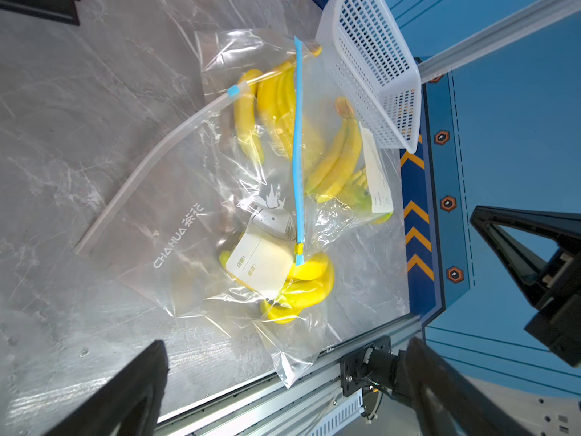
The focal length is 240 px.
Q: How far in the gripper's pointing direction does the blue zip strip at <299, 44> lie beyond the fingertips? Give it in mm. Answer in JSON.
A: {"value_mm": 292}
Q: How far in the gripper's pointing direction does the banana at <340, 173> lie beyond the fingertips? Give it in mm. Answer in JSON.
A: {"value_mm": 313}
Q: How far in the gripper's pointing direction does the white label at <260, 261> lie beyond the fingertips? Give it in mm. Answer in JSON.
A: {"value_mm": 171}
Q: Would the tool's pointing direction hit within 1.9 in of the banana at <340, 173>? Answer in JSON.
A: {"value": false}
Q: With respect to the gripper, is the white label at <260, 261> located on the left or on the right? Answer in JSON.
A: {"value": "left"}
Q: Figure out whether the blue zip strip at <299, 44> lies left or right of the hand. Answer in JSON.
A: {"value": "right"}
